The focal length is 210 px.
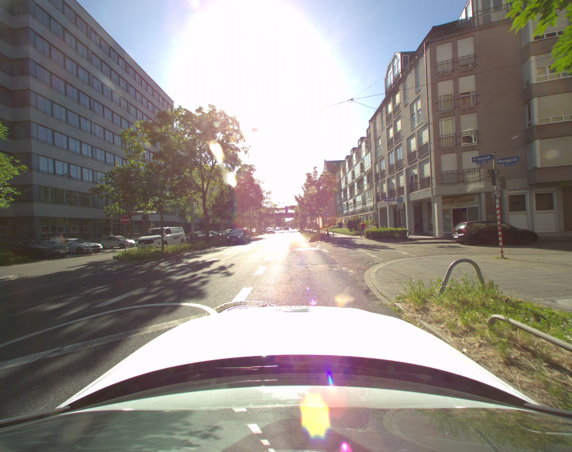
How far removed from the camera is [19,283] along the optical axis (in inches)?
297

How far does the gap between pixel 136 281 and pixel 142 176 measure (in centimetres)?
1020

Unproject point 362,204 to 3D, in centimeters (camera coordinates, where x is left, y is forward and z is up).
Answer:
(-1250, 3717, 356)

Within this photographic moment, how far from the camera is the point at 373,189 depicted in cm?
3145

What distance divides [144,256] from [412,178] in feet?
74.9

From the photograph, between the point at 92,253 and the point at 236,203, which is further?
the point at 236,203

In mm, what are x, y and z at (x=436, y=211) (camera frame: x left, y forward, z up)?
(-11627, 17031, 1062)

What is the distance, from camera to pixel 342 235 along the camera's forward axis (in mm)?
26724

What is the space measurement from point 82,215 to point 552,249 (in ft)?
156

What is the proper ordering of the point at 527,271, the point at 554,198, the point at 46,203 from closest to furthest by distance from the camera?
the point at 527,271 → the point at 554,198 → the point at 46,203

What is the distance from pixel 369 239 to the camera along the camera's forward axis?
19.0m

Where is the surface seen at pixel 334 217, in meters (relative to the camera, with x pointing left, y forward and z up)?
(-11.74, 56.08, 1.89)

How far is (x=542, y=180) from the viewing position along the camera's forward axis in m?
14.3

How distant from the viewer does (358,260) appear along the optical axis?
8.76 metres

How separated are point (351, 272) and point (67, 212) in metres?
39.4

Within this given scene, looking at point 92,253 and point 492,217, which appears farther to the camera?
point 92,253

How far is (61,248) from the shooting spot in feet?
56.9

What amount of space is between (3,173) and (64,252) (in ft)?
21.6

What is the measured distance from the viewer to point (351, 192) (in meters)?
45.6

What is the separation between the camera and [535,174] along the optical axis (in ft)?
47.4

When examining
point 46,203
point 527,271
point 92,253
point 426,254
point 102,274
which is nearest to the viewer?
point 527,271

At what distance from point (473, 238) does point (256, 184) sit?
33.9m
